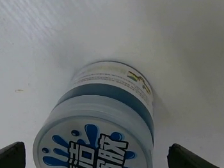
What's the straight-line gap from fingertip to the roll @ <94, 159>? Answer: 0.02 m
